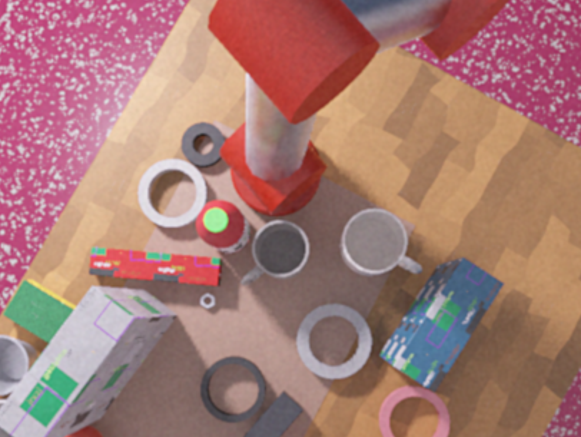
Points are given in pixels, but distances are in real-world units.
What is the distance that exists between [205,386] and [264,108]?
0.529 m

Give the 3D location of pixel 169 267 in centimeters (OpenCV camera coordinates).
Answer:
(-18.0, 7.2, 119.0)

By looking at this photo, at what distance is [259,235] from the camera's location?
1.138 m

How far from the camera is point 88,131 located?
209.3cm

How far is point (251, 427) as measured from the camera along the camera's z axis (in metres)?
1.193

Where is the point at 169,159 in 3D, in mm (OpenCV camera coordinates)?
(-184, -89, 1220)

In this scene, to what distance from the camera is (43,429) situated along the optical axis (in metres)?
0.916

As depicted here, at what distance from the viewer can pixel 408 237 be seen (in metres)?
1.222

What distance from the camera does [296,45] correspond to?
2.171ft

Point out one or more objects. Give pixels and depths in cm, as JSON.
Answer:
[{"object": "sponge", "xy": [39, 310], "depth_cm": 119.0}, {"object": "bottle", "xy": [223, 227], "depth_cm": 105.6}]

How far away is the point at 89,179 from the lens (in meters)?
1.246

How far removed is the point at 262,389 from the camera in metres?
1.180
